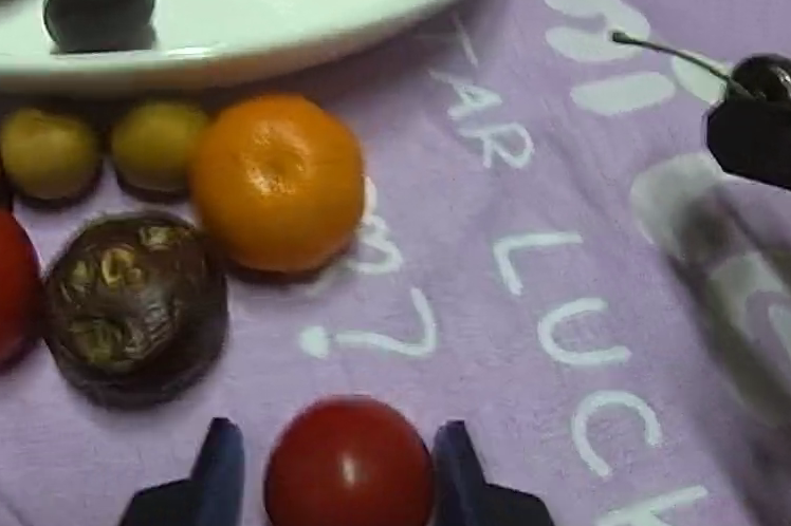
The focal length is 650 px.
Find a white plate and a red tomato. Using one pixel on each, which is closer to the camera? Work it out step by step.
White plate: at (245, 4), depth ≈ 18.6 cm
Red tomato: at (351, 467), depth ≈ 10.2 cm
Compare the depths: 10.2 < 18.6
Answer: red tomato
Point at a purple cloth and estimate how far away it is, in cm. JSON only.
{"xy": [557, 166], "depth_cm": 17.4}
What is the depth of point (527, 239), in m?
0.161
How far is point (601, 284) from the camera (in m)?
0.156
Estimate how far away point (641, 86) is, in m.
0.195
